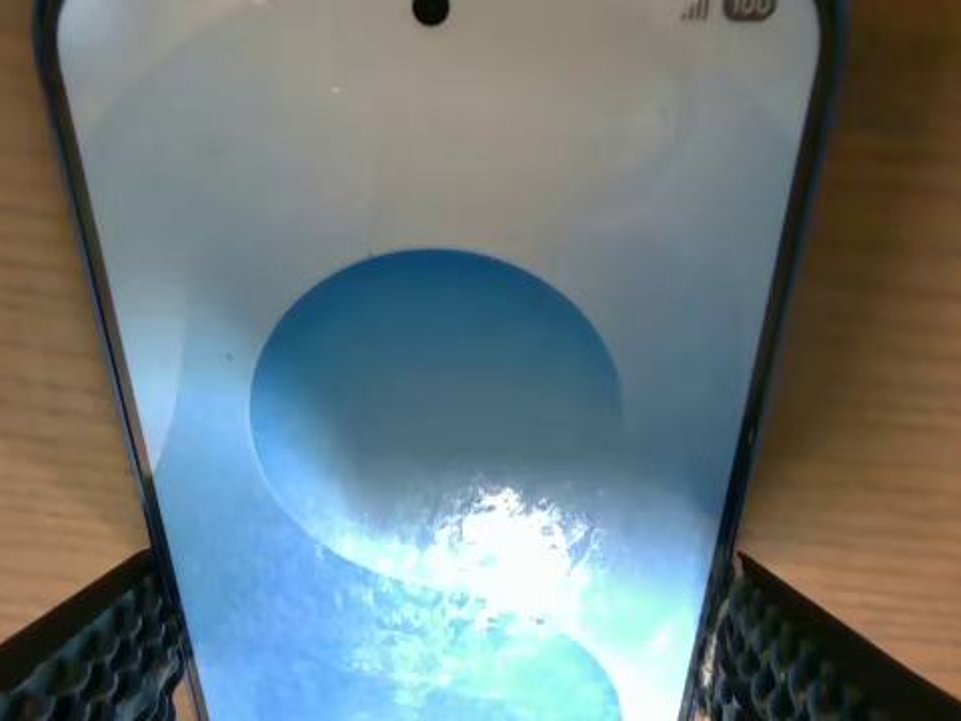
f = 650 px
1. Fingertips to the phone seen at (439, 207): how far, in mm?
56 mm
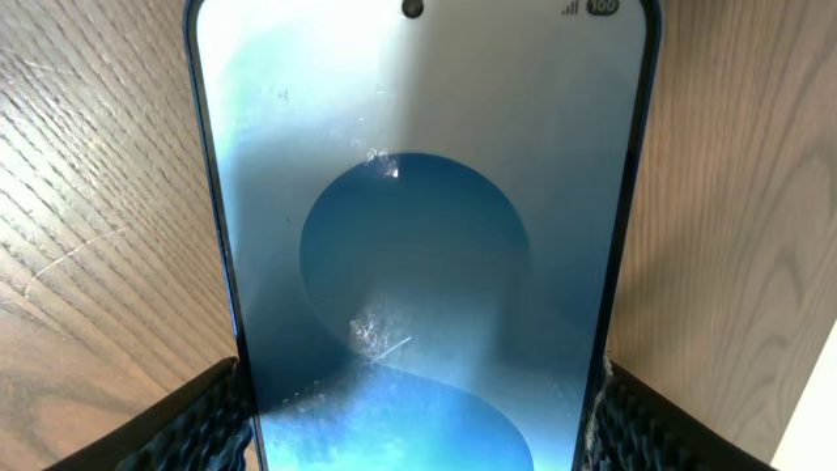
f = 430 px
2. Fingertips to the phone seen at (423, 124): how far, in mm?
58 mm
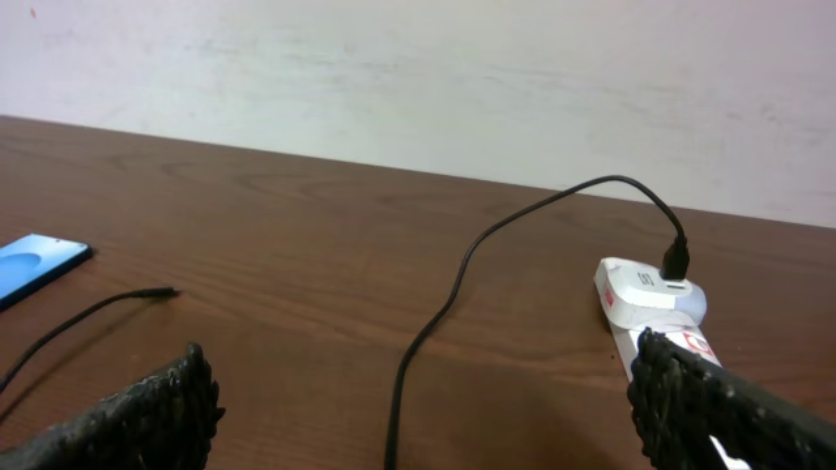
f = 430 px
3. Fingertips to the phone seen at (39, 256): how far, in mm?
443 mm
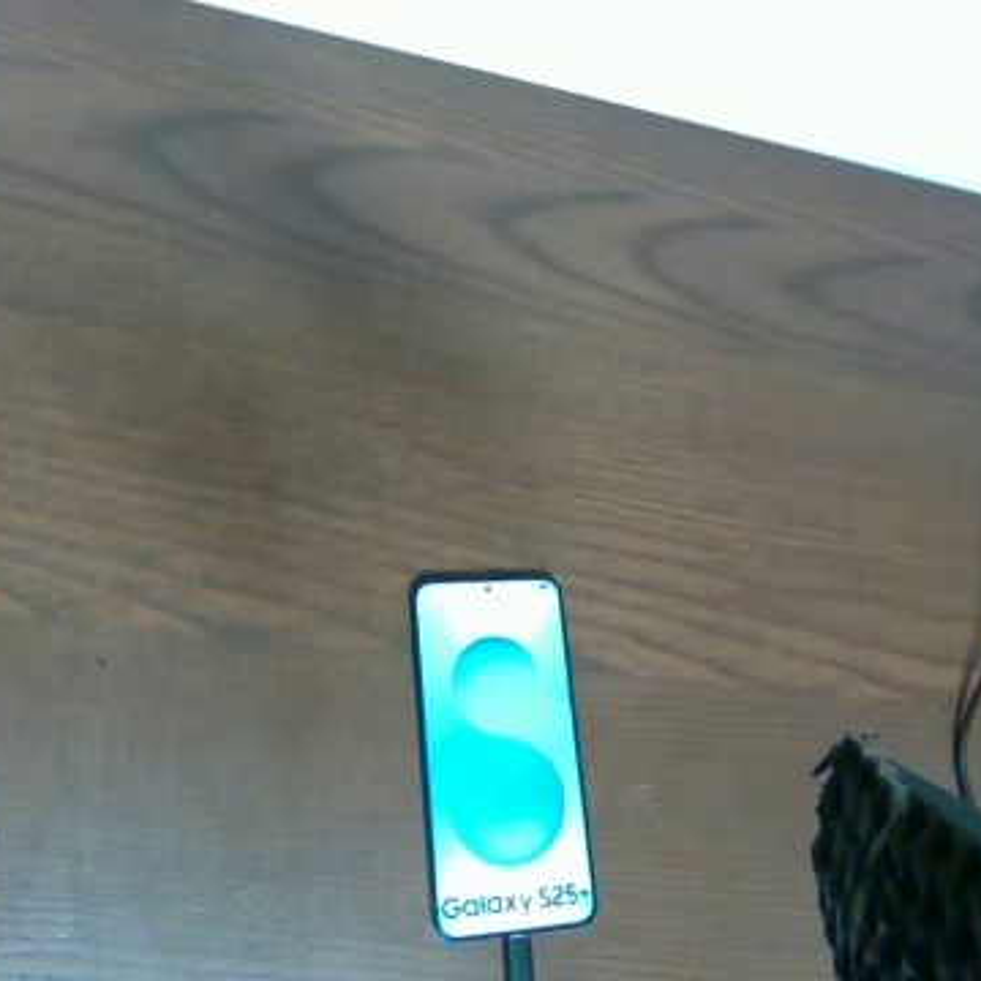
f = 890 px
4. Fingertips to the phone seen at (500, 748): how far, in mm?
331 mm
